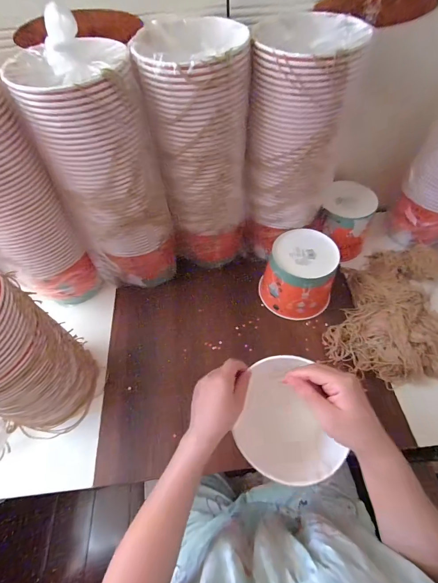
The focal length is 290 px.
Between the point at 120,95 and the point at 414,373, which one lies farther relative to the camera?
the point at 414,373

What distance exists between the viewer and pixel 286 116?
1.421 feet

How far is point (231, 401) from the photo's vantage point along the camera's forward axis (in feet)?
1.228

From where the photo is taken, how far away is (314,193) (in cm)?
55.4

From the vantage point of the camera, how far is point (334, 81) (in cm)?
38.1

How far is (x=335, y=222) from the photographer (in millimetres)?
627

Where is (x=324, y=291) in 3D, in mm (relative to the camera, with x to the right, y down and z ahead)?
(222, 1, 606)

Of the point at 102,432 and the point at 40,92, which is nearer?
the point at 40,92

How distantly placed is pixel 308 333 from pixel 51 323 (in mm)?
488

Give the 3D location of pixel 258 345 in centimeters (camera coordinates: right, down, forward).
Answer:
(8.3, 11.5, 60.8)

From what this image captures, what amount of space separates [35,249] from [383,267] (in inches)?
28.65

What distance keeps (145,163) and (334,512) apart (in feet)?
2.068

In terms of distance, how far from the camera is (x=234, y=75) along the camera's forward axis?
1.274 feet

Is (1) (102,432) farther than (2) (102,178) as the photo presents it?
Yes

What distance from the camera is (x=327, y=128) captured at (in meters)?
0.439

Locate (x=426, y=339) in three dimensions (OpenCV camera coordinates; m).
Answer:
(0.398, 0.092, 0.550)

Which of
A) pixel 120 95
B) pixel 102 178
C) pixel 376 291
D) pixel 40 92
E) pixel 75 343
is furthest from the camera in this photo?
pixel 376 291

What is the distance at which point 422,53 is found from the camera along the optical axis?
0.560 m

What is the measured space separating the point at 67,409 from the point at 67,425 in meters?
0.031

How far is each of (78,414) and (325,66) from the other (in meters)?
0.687

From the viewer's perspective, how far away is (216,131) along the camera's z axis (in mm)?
433

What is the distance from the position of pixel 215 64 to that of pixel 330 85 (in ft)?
0.510

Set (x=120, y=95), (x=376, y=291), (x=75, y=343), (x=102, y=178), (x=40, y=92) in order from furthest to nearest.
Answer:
(x=376, y=291)
(x=75, y=343)
(x=102, y=178)
(x=120, y=95)
(x=40, y=92)
